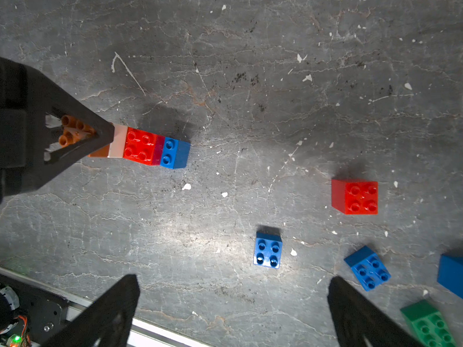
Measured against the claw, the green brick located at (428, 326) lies right.
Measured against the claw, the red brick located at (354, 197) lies right.
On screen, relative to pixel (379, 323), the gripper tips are higher.
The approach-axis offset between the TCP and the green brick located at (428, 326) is 0.063 metres.
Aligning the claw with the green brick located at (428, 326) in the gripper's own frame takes 0.214 metres to the right and 0.151 metres down.
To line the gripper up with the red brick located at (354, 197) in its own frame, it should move 0.120 metres to the right and 0.021 metres down.
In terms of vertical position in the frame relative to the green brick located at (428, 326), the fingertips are further up.
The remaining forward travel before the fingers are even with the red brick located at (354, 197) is 0.107 metres.
